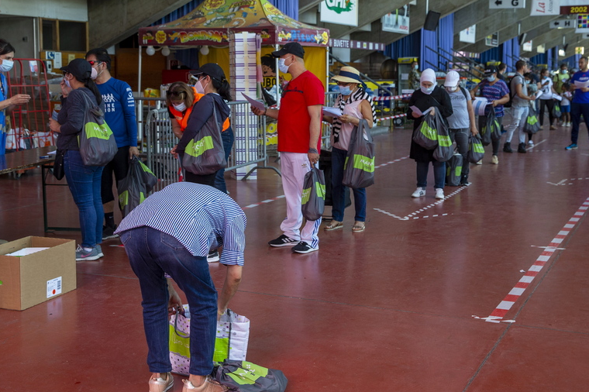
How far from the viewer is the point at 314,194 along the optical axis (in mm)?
6178

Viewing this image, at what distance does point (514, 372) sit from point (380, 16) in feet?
63.2

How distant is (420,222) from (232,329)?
180 inches

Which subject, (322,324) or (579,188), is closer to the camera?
(322,324)

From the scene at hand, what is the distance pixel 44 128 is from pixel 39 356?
8.04 meters

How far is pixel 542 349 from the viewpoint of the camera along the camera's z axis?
420cm

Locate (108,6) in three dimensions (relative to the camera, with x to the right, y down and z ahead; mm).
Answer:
(-3627, -3703, 14315)

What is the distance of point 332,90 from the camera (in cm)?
1659

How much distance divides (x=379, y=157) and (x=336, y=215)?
650 centimetres

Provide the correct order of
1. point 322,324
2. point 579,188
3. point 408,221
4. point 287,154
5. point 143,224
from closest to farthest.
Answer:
point 143,224, point 322,324, point 287,154, point 408,221, point 579,188

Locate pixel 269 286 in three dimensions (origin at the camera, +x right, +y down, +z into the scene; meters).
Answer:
(-0.19, 0.67, 5.47)

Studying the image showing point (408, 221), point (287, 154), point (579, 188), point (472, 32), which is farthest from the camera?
point (472, 32)

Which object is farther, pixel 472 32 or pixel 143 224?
pixel 472 32

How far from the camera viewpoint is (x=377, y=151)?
14.9 meters

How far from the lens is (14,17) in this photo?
1318 centimetres

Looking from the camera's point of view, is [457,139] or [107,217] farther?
[457,139]

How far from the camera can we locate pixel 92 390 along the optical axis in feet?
11.8

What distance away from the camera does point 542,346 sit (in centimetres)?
425

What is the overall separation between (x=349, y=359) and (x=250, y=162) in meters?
6.47

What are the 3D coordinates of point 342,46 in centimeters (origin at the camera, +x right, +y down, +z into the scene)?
(131, -403, 1987)

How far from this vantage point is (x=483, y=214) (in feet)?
27.3

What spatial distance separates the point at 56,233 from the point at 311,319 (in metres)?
3.47

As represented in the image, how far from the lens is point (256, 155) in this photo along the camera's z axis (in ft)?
35.0
